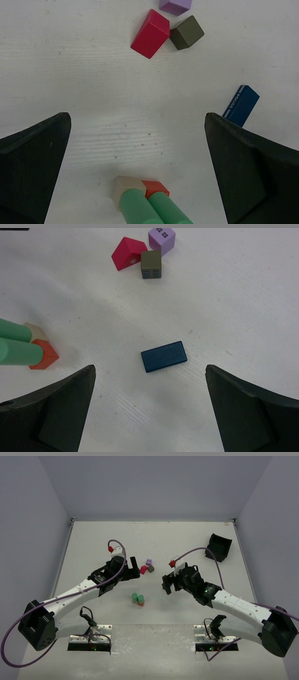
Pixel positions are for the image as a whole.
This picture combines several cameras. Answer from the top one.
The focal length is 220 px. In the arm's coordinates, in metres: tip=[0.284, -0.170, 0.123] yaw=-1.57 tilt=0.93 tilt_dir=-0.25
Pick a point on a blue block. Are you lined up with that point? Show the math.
Blue block: at (241, 104)
Going straight down, the gripper lands at: (106, 116)
Gap right in the picture ~ 0.189 m
Gap up in the picture ~ 0.015 m
Picture right, in the arm's axes = (cos(yaw), sin(yaw)) = (cos(-1.57), sin(-1.57)) = (0.001, -1.000)
Picture up, in the arm's axes = (-sin(yaw), cos(yaw)) = (1.000, 0.001)
Move = gap right * picture right + gap up * picture up = 0.189 * (0.001, -1.000) + 0.015 * (1.000, 0.001) = (0.015, -0.189) m
Goal = tip + move = (0.284, -0.170) + (0.015, -0.189) = (0.299, -0.359) m
Length of the move = sqrt(0.015**2 + (-0.189)**2) = 0.190 m
Lined up (within 0.02 m)? 0.190 >= 0.02, so no
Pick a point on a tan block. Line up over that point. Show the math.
Tan block: at (126, 187)
Going straight down, the gripper lands at: (106, 116)
Gap right in the picture ~ 0.020 m
Gap up in the picture ~ -0.078 m
Picture right, in the arm's axes = (cos(yaw), sin(yaw)) = (cos(-1.57), sin(-1.57)) = (0.001, -1.000)
Picture up, in the arm's axes = (-sin(yaw), cos(yaw)) = (1.000, 0.001)
Move = gap right * picture right + gap up * picture up = 0.020 * (0.001, -1.000) + (-0.078) * (1.000, 0.001) = (-0.078, -0.020) m
Goal = tip + move = (0.284, -0.170) + (-0.078, -0.020) = (0.206, -0.190) m
Length of the move = sqrt((-0.078)**2 + (-0.020)**2) = 0.081 m
Lined up to begin with (within 0.02 m)? 0.081 >= 0.02, so no
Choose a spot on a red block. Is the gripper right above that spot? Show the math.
Red block: at (156, 186)
Going straight down, the gripper lands at: (106, 116)
Gap right in the picture ~ 0.059 m
Gap up in the picture ~ -0.085 m
Picture right, in the arm's axes = (cos(yaw), sin(yaw)) = (cos(-1.57), sin(-1.57)) = (0.001, -1.000)
Picture up, in the arm's axes = (-sin(yaw), cos(yaw)) = (1.000, 0.001)
Move = gap right * picture right + gap up * picture up = 0.059 * (0.001, -1.000) + (-0.085) * (1.000, 0.001) = (-0.085, -0.059) m
Goal = tip + move = (0.284, -0.170) + (-0.085, -0.059) = (0.199, -0.229) m
Length of the move = sqrt((-0.085)**2 + (-0.059)**2) = 0.103 m
Lined up (within 0.02 m)? 0.103 >= 0.02, so no
